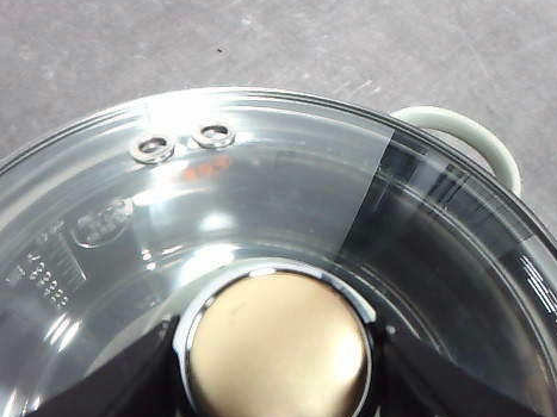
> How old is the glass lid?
The photo can't show how old the lid is.
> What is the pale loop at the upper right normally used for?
Holding or lifting the cookware.
> How far does the camera sit from the point seen at x=277, y=375?
105 mm.
> What's the 3D distance pixel x=523, y=173 to pixel x=156, y=167?
290 mm.
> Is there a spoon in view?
No, there isn't.
